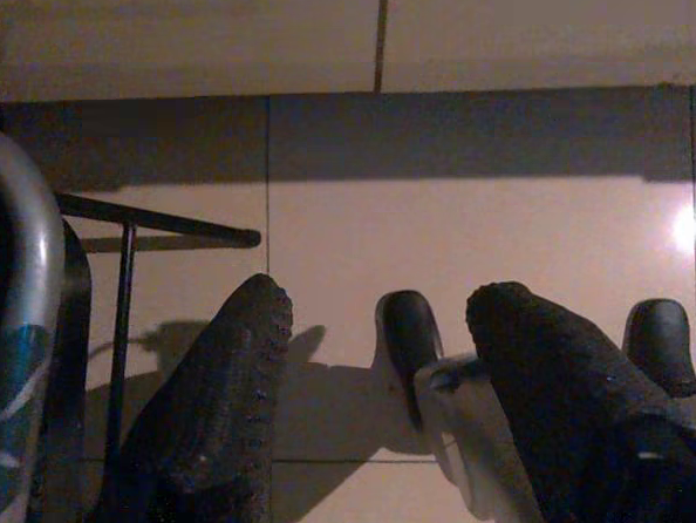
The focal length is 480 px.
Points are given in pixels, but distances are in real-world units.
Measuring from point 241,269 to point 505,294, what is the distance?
588mm

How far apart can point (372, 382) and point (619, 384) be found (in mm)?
594

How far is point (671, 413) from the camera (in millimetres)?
62

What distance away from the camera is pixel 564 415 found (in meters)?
0.07

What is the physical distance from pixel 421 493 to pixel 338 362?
20.7cm

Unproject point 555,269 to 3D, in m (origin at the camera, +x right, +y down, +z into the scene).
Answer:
(0.280, 0.011, 0.636)

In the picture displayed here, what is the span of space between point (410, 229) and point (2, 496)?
0.53 metres

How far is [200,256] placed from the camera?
0.66 metres

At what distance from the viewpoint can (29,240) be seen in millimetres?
207

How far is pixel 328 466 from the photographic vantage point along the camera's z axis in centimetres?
63.7

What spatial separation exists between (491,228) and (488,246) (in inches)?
1.03

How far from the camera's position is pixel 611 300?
24.80 inches

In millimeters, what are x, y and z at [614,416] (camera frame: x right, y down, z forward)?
(35, 20, 61)

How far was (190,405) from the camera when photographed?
64 mm

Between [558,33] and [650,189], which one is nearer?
[558,33]

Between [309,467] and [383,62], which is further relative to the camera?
[309,467]

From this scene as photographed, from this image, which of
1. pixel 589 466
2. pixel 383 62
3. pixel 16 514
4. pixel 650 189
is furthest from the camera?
pixel 650 189

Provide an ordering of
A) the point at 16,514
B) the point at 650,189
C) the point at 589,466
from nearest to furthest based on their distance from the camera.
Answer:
the point at 589,466
the point at 16,514
the point at 650,189

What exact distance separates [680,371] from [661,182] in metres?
0.25

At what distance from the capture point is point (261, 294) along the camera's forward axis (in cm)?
9.2

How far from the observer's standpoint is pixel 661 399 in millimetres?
64

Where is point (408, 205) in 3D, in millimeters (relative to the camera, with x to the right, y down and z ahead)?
(81, -75, 647)

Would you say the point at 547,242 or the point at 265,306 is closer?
the point at 265,306
